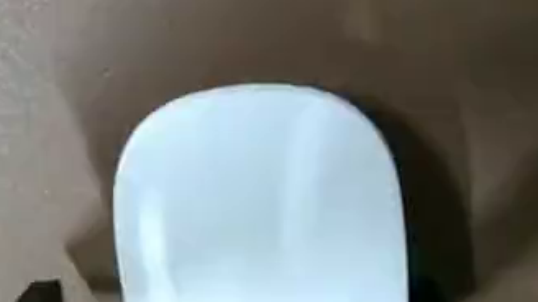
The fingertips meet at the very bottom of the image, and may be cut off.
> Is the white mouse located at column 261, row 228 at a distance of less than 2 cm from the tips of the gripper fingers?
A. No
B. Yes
A
